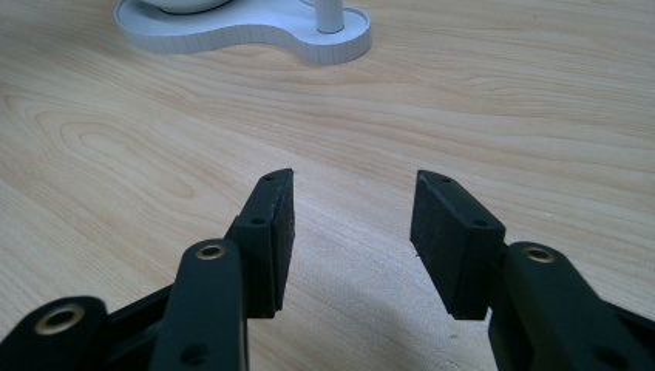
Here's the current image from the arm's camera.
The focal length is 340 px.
Operator: Looking at this photo, what's the depth of point (325, 224)? Roughly is fine.
Robot: It's 6 in away.
Operator: Does point (340, 217) lie farther from the camera than point (555, 260)? Return a boolean.
Robot: true
Operator: hey which is further back, point (496, 141) or point (600, 331)
Robot: It's point (496, 141).
Operator: Along the viewing direction, how far away is point (461, 333)? Roughly is fine.
Robot: Somewhere near 5 in.
Operator: Point (600, 331) and point (496, 141): distance? Roughly is fine.
Robot: They're about 6 in apart.
